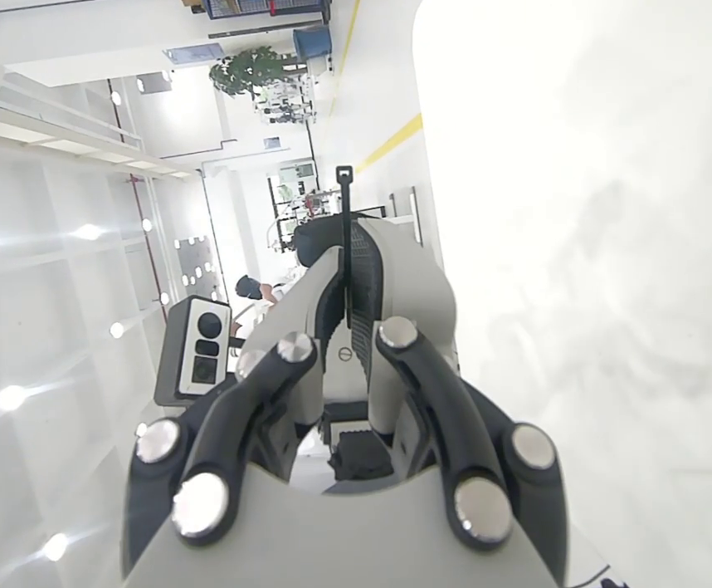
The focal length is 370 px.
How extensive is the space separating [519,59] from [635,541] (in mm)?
378

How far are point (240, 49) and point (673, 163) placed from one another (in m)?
5.35

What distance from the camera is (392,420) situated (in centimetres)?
9.7

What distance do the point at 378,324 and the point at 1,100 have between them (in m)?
6.29

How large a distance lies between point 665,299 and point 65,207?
659.4 cm

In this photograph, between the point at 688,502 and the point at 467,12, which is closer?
the point at 688,502

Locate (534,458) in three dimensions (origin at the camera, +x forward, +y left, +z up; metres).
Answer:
(0.072, -0.032, -0.028)

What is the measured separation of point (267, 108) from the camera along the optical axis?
19.690 ft

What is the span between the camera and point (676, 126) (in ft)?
0.61

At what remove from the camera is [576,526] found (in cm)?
37.0

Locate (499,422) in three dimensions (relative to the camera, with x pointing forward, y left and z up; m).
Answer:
(0.080, -0.029, -0.025)

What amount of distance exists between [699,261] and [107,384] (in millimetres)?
6375

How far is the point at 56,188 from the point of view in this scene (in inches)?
194.06

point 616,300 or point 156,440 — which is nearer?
point 156,440

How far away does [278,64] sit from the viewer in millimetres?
4544

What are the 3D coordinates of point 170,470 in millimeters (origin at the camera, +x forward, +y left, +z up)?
(72, 34, -31)

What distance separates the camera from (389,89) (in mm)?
2791

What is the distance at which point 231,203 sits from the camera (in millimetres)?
6737

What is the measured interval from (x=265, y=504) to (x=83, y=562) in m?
6.24

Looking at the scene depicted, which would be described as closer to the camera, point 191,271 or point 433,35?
point 433,35

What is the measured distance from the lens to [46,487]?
4.34 m

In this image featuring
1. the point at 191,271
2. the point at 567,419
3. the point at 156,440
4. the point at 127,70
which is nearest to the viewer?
the point at 156,440

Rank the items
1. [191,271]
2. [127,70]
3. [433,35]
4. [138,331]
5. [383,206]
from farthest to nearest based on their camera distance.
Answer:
1. [191,271]
2. [138,331]
3. [127,70]
4. [383,206]
5. [433,35]
